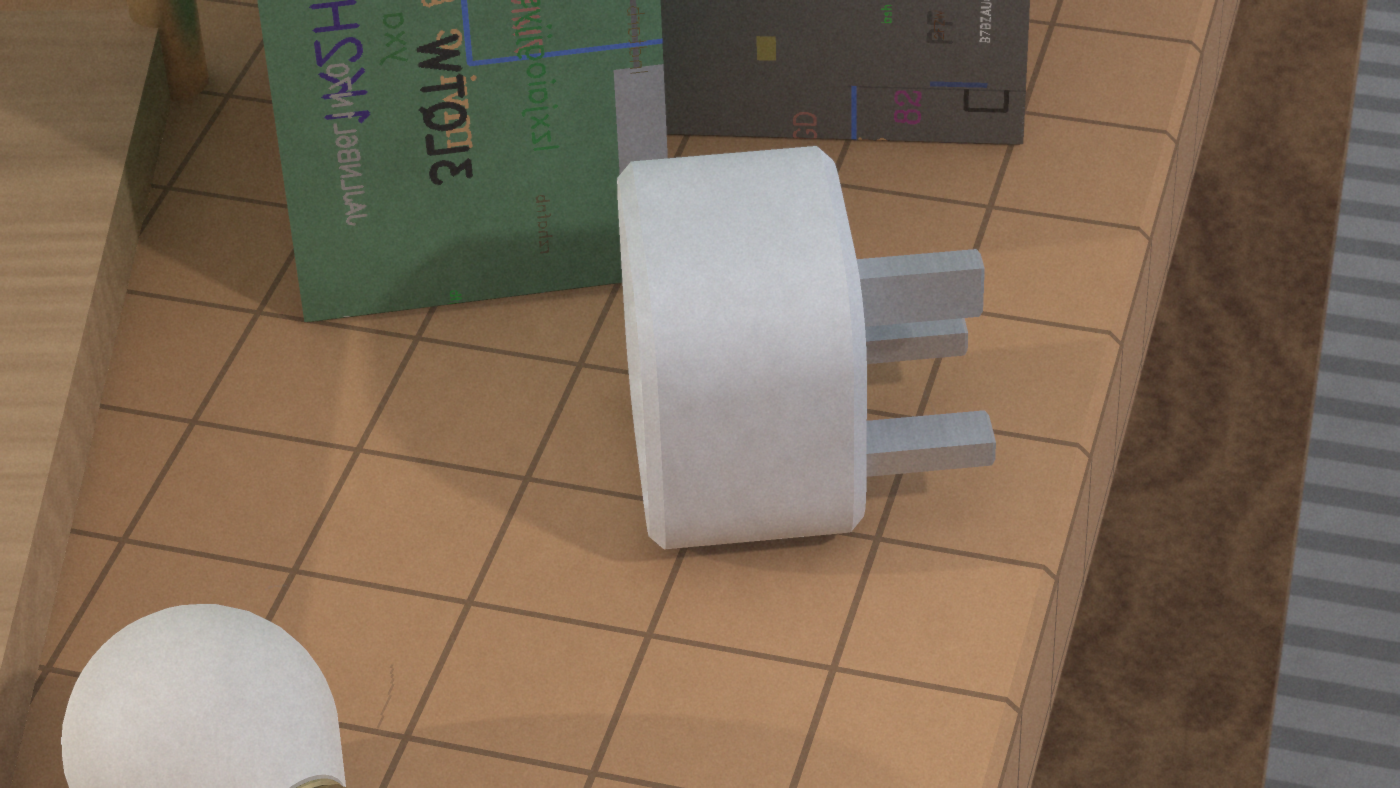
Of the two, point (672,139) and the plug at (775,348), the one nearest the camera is the plug at (775,348).
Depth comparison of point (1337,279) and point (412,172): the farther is point (1337,279).
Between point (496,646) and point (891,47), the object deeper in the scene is point (891,47).
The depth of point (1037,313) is 45 cm.
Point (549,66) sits 43 cm from the camera.
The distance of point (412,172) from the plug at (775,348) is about 7 cm.
